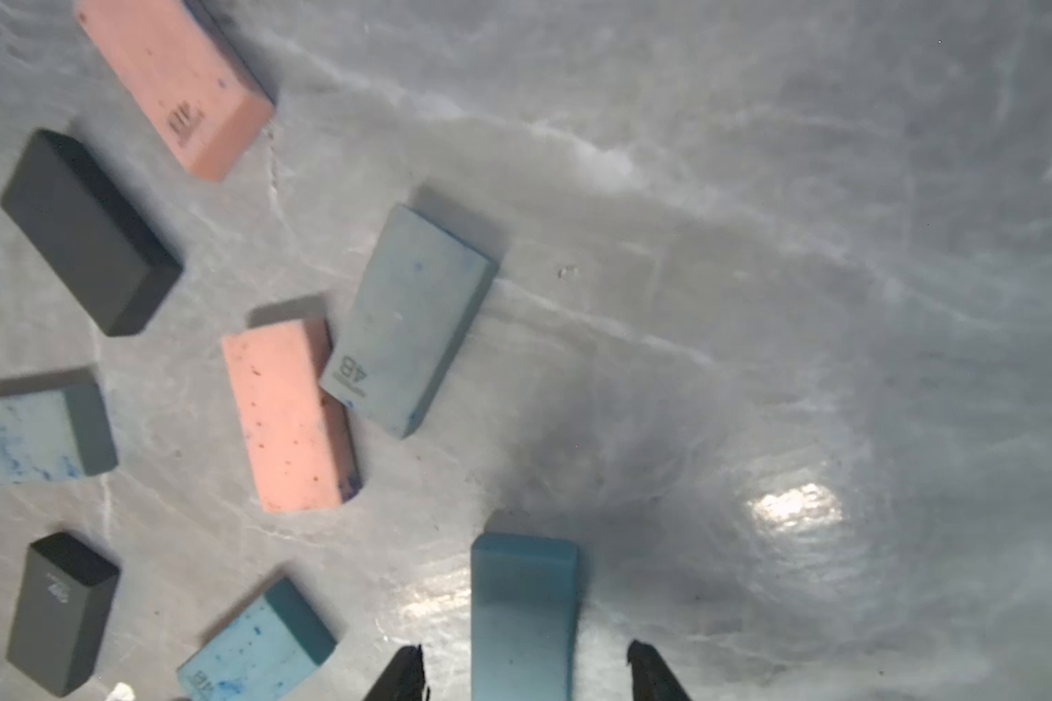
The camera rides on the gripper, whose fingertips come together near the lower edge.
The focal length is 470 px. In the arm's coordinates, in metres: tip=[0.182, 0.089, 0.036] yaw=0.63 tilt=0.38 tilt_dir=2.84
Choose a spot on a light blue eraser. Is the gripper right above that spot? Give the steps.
Light blue eraser: pixel (523, 638)
Spot straight below the gripper: (545, 623)
Offset right in the picture ≈ -0.005 m
Offset up in the picture ≈ -0.004 m
Picture right, in the arm's axes = (cos(yaw), sin(yaw)) = (cos(0.63), sin(0.63)) = (0.808, 0.589)
Picture up, in the arm's axes = (-sin(yaw), cos(yaw)) = (-0.589, 0.808)
Move = offset right × picture right + offset up × picture up = -0.005 × (0.808, 0.589) + (-0.004) × (-0.589, 0.808) = (-0.002, -0.006) m
Goal = tip + move = (0.182, 0.089) + (-0.002, -0.006) = (0.180, 0.083) m
Length of the move = √((-0.002)² + (-0.006)²) = 0.006 m
Lined up (within 0.02 m)? 0.006 < 0.02, so yes
